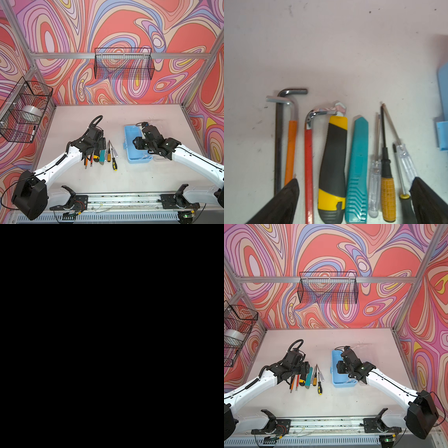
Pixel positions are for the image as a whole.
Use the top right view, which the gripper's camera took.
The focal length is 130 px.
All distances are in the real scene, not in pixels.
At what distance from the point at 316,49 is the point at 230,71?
0.448 ft

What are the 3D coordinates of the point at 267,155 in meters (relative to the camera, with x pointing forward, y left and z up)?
(0.211, 0.099, -0.060)

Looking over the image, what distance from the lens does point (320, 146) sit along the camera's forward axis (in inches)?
8.39

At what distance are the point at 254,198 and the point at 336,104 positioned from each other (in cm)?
16.9

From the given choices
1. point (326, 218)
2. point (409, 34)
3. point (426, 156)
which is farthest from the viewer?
point (409, 34)

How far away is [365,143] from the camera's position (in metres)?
0.204

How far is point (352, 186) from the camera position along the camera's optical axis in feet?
0.625

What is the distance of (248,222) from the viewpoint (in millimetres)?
66

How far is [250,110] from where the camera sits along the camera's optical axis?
0.221 m

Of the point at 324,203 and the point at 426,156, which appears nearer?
the point at 324,203

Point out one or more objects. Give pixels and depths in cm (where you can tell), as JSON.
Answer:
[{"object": "black hex key", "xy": [279, 138], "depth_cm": 21.0}, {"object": "clear-handled screwdriver", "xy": [375, 190]}, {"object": "orange-sleeved hex key", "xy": [290, 148], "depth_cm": 20.4}, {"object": "black-and-yellow screwdriver", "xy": [407, 210], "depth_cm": 18.4}, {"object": "yellow-and-black utility knife", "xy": [333, 159], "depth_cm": 19.4}, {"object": "red-sleeved hex key", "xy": [308, 159], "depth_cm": 20.1}]

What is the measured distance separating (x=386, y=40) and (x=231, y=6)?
10.76 inches

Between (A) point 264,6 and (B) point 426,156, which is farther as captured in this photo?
(A) point 264,6

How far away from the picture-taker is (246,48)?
0.236 meters

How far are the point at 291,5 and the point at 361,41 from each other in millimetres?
138

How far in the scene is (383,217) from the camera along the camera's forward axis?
185mm

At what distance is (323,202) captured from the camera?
0.605ft

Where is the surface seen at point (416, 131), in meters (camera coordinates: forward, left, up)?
(0.217, -0.145, -0.033)
